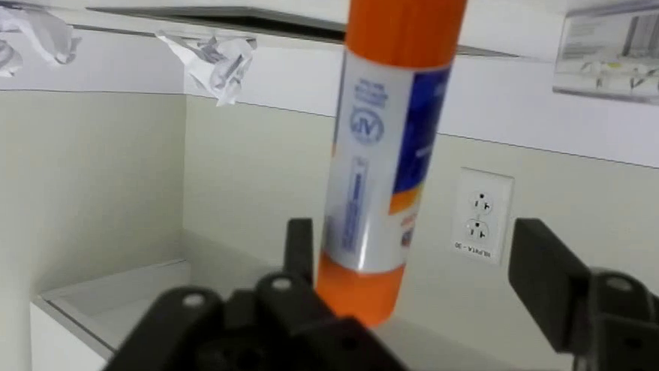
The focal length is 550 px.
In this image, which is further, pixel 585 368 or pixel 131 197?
pixel 131 197

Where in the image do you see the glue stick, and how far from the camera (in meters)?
(388, 163), 0.153 meters

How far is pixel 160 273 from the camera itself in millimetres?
1104

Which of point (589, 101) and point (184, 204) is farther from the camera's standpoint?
point (184, 204)

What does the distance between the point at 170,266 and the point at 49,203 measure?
0.29 metres

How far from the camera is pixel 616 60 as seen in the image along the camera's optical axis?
0.17 metres

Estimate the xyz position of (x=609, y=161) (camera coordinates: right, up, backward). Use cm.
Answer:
(31.6, 2.8, -63.6)

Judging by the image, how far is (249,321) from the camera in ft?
0.38

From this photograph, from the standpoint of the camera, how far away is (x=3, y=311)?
895 millimetres

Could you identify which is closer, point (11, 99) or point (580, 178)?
point (580, 178)

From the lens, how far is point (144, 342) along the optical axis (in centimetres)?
10.1

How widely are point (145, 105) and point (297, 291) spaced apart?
968 millimetres

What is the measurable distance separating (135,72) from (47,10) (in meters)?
0.59

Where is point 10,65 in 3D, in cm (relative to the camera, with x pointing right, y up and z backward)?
(-22.2, 8.3, -37.5)

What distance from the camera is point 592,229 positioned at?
25.92 inches

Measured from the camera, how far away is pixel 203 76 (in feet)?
2.00

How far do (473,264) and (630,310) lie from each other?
66.2cm

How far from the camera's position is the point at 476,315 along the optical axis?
76.5cm
